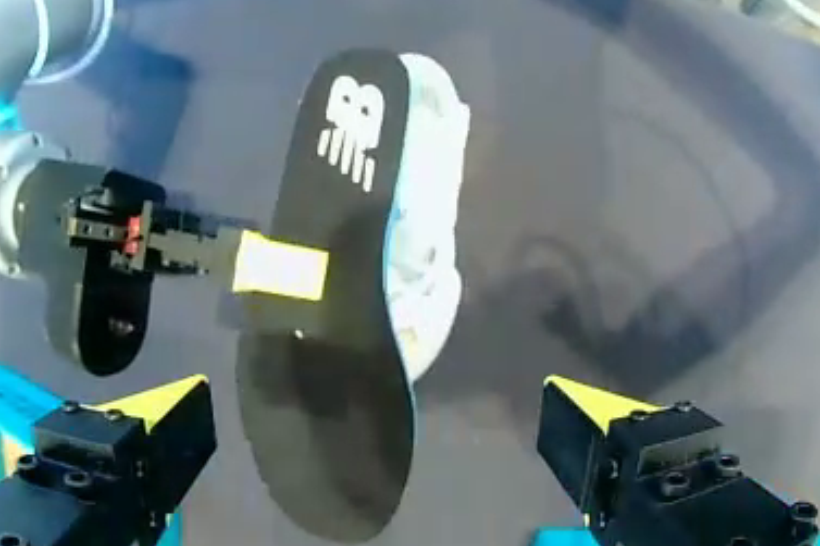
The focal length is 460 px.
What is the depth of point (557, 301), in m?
0.421
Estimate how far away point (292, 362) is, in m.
0.209
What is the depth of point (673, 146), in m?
0.426
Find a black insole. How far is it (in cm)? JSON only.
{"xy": [322, 394], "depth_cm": 20.4}
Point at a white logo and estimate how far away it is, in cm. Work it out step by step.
Location: (355, 107)
Edge pixels: (323, 128), (379, 138)
Apparent span = √((379 - 323)² + (138 - 128)²) = 57 px
Actual span ≈ 2.9 cm
Depth = focal length × actual span / apparent span = 460 × 2.9 / 57 = 23.4 cm
